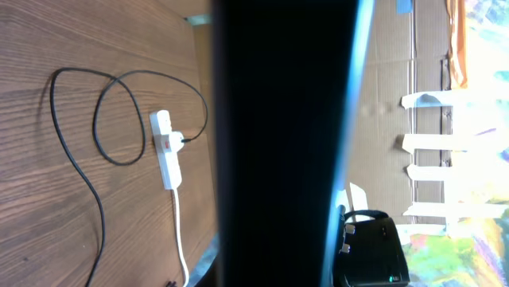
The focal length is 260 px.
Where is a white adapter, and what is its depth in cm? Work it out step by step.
Position in the image: (169, 139)
Edge pixels: (163, 110), (178, 185)
Size in the image = √((178 − 163)² + (185 − 110)²) = 76 px
Real size ≈ 20.3 cm
Distance from the camera = focal length × real size ÷ size in the image = 260 × 20.3 ÷ 76 = 69.4 cm
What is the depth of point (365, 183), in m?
0.934
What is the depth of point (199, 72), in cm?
98.2
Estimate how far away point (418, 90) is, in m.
0.841
